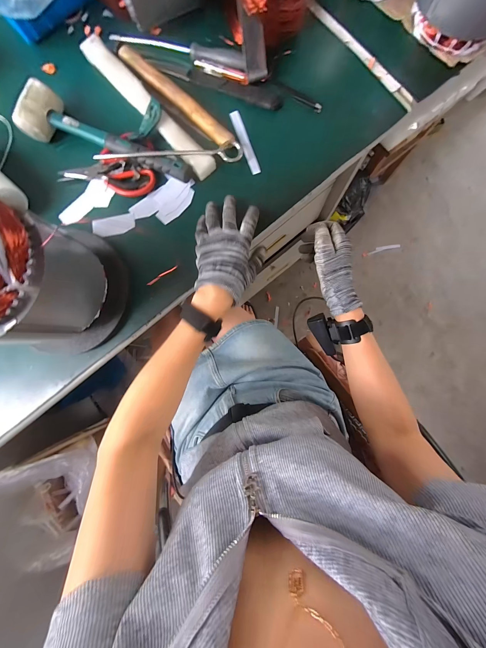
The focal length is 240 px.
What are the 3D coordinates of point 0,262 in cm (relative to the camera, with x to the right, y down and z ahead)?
(-21.7, -5.5, 21.4)

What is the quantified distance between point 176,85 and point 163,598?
2.045 feet

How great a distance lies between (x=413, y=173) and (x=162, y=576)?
154.7 cm

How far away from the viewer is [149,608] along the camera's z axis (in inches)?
6.80

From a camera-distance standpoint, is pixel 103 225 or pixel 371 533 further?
pixel 103 225

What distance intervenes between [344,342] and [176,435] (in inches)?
15.68

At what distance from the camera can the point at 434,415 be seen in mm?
1067

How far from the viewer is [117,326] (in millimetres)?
371

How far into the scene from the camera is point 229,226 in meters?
0.341

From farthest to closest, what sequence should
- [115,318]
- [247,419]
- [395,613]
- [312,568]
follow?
[115,318] > [247,419] > [312,568] > [395,613]

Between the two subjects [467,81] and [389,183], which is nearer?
[467,81]

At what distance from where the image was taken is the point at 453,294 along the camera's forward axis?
39.51 inches

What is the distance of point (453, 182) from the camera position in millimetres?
1069

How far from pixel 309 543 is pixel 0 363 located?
480mm

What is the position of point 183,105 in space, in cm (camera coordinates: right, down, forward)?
(-9.3, -34.0, 37.4)

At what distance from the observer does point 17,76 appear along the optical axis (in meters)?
0.422

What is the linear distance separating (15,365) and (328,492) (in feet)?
1.534

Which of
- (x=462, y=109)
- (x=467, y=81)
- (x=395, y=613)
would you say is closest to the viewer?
(x=395, y=613)

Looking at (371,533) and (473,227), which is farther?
(473,227)

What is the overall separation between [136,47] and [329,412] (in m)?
0.705

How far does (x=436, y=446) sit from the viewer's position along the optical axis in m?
0.419

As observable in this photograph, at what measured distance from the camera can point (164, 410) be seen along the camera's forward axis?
294 millimetres

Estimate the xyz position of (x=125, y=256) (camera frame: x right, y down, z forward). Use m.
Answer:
(-0.196, -0.112, 0.401)
